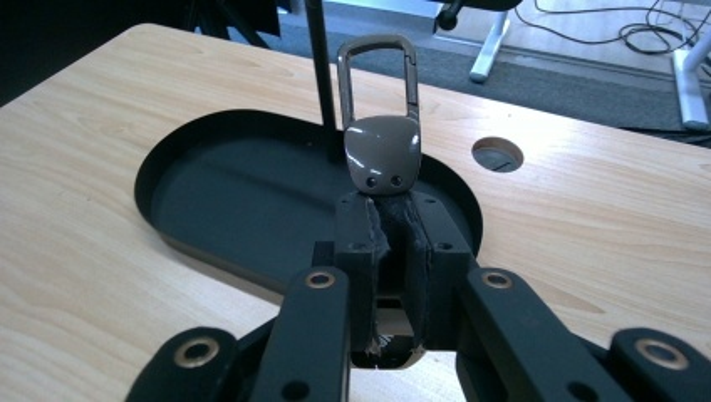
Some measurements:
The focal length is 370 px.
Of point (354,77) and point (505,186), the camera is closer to point (505,186).
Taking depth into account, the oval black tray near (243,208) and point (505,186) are 9.3 in apart.
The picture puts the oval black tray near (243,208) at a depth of 12.7 in.
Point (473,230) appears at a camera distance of 11.4 in.
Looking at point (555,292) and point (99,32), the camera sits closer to point (555,292).
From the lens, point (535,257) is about 11.4 in away.
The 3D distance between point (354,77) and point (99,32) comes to 43.4 in.
